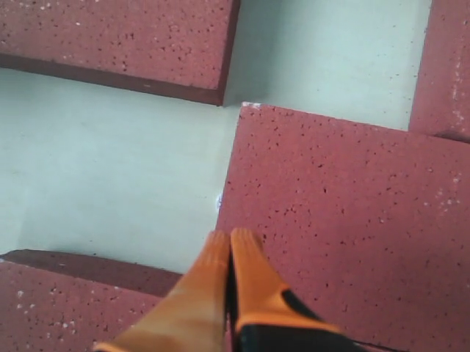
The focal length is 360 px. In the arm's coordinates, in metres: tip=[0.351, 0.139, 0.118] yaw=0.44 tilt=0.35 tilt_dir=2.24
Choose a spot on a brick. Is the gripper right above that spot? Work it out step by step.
Brick: pixel (356, 205)
Spot straight below the gripper: (242, 215)
Offset right in the picture ≈ 0.064 m
Offset up in the picture ≈ 0.006 m
Picture right, in the arm's axes = (cos(yaw), sin(yaw)) = (cos(0.44), sin(0.44)) = (0.905, 0.426)
Picture up, in the arm's axes = (-sin(yaw), cos(yaw)) = (-0.426, 0.905)
Move = offset right × picture right + offset up × picture up = 0.064 × (0.905, 0.426) + 0.006 × (-0.426, 0.905) = (0.055, 0.033) m
New position = tip + move = (0.351, 0.139) + (0.055, 0.033) = (0.406, 0.172) m
Distance to move = √(0.055² + 0.033²) = 0.064 m
Lined up (within 0.02 m)? 0.064 ≥ 0.02, so no
